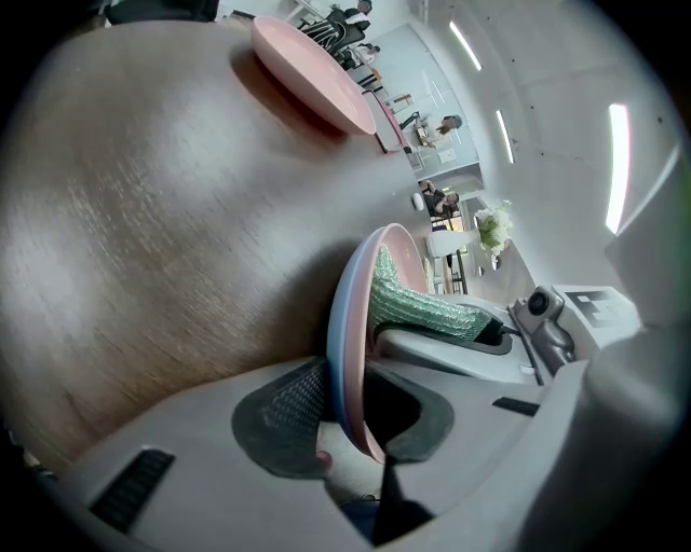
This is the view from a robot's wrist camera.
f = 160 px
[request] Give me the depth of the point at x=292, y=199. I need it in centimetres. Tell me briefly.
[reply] The camera is separated from the point at x=292, y=199 by 11.3 centimetres.
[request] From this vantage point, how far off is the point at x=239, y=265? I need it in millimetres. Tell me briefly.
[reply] The point at x=239, y=265 lies at roughly 78 millimetres from the camera.
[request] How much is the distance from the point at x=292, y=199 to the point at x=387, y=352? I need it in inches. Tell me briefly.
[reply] The distance separating the point at x=292, y=199 and the point at x=387, y=352 is roughly 4.8 inches.
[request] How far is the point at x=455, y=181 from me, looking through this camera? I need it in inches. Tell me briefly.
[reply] The z-distance from the camera to the point at x=455, y=181 is 151.3 inches.
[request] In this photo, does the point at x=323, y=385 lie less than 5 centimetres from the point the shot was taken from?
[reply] Nope.
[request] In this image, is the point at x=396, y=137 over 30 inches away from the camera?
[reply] Nope.
